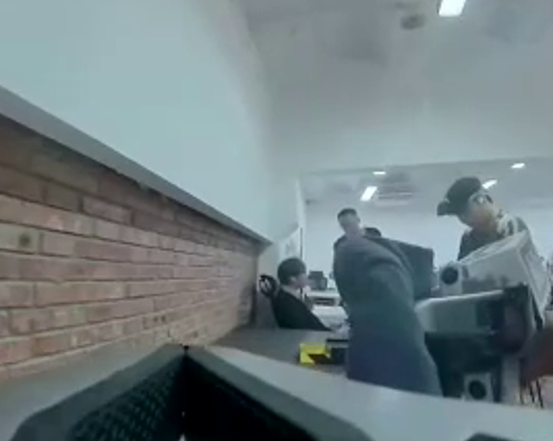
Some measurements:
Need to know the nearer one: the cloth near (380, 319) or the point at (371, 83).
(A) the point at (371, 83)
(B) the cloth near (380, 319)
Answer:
(B) the cloth near (380, 319)
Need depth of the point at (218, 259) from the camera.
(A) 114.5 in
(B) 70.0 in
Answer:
(B) 70.0 in
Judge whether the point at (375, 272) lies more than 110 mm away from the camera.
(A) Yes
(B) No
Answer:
(A) Yes
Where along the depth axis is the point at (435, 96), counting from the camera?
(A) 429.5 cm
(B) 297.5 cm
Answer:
(B) 297.5 cm
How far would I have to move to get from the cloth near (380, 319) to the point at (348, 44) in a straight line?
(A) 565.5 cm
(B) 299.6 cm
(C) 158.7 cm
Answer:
(B) 299.6 cm
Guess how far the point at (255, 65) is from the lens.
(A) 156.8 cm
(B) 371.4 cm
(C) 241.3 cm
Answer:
(C) 241.3 cm
